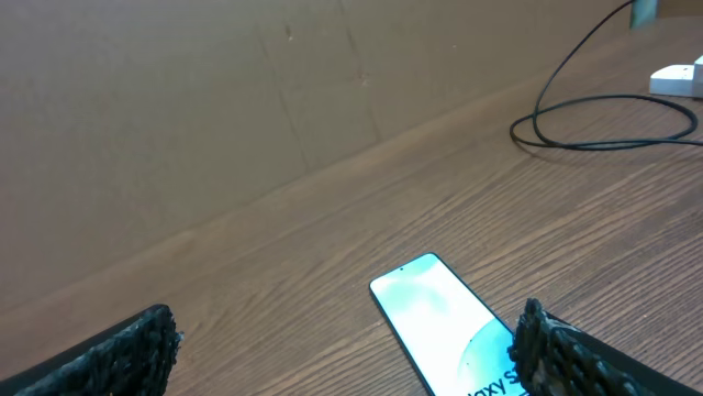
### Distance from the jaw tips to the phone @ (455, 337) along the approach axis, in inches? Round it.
5 in

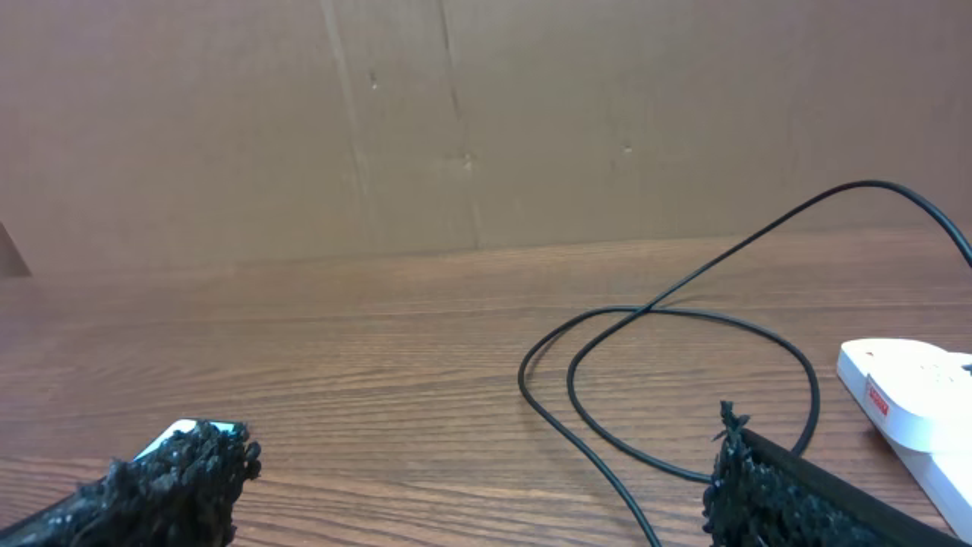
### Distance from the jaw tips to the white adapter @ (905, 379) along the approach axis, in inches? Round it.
6 in

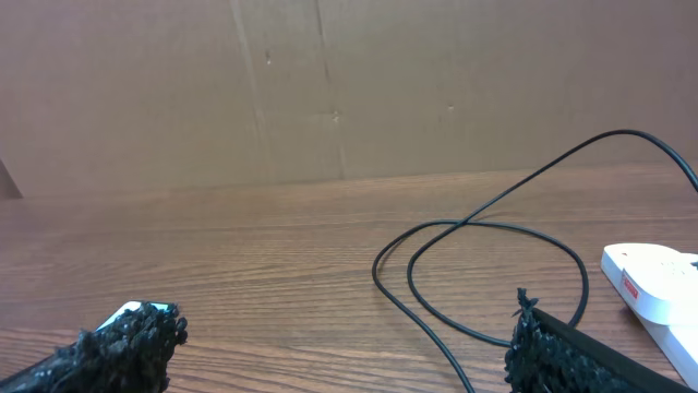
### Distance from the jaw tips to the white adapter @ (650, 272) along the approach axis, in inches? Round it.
6 in

